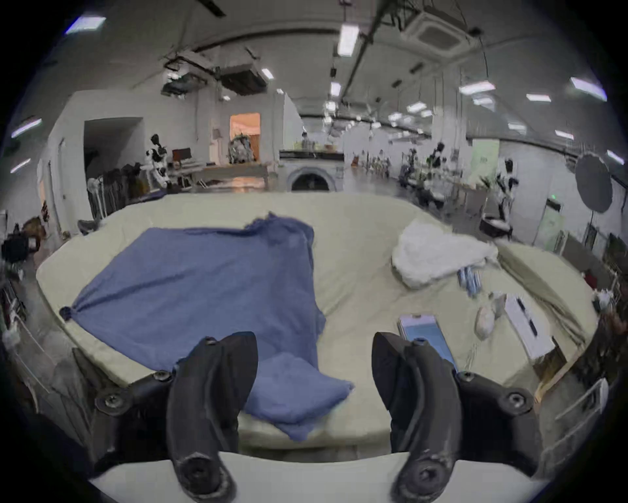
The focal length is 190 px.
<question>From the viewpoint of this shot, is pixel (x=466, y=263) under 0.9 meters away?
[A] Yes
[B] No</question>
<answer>A</answer>
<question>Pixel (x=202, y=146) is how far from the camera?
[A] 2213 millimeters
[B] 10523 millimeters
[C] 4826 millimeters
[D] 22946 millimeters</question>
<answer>C</answer>
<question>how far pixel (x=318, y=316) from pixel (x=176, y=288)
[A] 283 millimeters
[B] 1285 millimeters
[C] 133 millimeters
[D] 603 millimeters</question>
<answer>A</answer>
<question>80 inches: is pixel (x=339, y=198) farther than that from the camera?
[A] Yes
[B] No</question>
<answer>B</answer>
